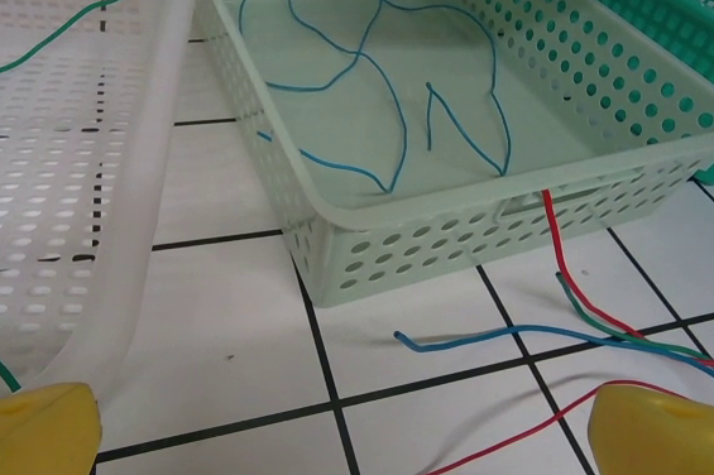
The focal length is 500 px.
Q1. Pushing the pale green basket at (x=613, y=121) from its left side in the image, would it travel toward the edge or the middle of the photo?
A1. The edge

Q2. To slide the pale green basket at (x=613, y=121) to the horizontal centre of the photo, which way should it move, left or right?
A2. Left

